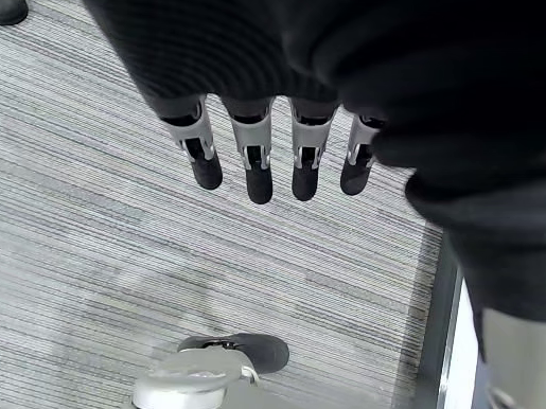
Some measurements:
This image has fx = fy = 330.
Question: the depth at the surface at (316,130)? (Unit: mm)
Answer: 145 millimeters or so.

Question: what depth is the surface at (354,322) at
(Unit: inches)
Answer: Maybe 21.4 inches.

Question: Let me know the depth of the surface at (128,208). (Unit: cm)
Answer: Around 52.0 centimeters.

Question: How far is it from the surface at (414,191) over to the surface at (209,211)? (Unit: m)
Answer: I get 0.497 meters.

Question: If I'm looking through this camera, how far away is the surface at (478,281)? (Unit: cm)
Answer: Around 6.8 centimeters.

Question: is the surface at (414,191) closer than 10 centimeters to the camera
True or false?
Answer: True

